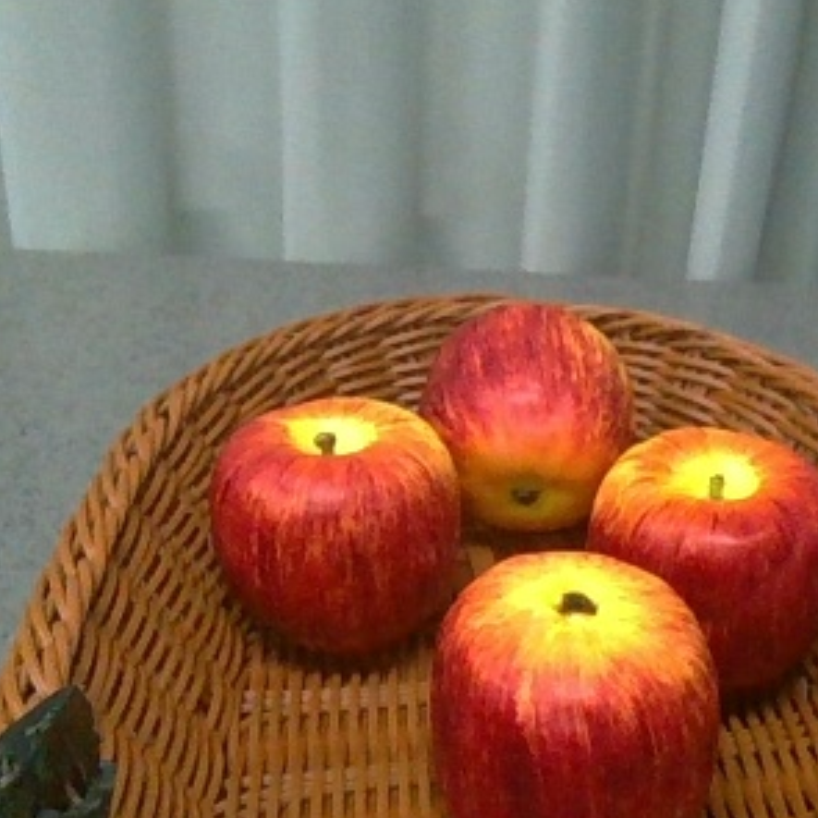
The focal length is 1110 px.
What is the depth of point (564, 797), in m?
0.23
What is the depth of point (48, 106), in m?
0.62
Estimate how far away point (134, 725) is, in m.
0.26
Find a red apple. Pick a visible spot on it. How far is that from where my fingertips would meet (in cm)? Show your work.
Where the fingertips would meet: pixel (538, 705), depth: about 10.2 cm
Red apple: pixel (727, 511), depth: about 28.3 cm
Forward = object depth - fingertip depth = 28.3 - 10.2 = 18.1 cm
Right of the fingertips: about 6.4 cm
Down from the fingertips: about -1.1 cm
Total distance = sqrt(forward^2 + right^2 + down^2) = sqrt(18.1^2 + 6.4^2 + (-1.1)^2) = 19.2 cm
